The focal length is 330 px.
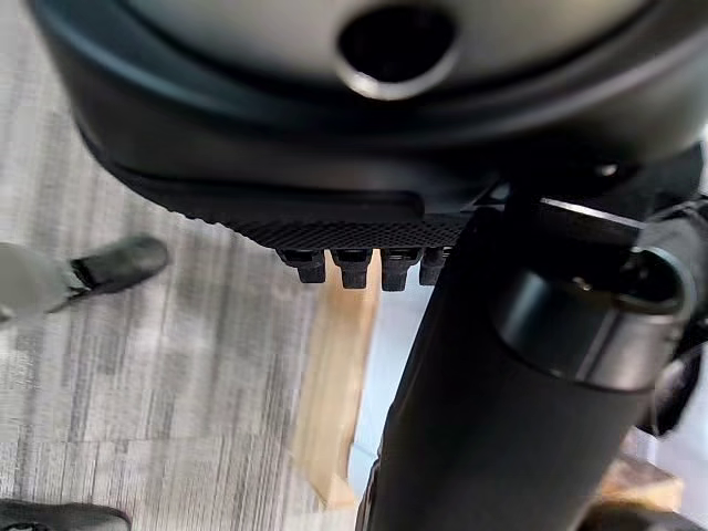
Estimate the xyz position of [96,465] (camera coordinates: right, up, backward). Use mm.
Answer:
(-424, -287, -517)

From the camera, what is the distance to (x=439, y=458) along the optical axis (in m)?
0.069

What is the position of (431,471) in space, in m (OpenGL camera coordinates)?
(0.013, -0.040, -0.070)

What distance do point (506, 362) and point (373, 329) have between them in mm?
418

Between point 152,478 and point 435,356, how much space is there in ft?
2.234

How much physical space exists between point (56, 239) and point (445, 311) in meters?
0.627

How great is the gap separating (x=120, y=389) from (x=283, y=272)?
30.8cm

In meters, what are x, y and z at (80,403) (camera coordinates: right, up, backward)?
(-0.435, -0.184, -0.501)

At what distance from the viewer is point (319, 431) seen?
0.560m

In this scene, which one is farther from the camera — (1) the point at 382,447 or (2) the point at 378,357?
(2) the point at 378,357

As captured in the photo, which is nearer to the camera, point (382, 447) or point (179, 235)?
point (382, 447)

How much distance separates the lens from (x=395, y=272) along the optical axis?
152 millimetres

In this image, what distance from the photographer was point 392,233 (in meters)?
0.092

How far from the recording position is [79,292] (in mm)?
452

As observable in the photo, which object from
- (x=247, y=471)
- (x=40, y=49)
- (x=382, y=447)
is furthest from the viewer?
(x=247, y=471)

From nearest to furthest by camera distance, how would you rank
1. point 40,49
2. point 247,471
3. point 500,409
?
point 500,409 < point 40,49 < point 247,471

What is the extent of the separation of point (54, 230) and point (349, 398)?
48.8cm

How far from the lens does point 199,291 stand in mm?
556

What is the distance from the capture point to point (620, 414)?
0.183 ft

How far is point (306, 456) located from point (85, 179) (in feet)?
1.829

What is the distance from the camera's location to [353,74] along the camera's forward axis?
46 millimetres

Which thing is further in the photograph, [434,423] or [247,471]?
[247,471]

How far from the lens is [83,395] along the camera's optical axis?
501 millimetres
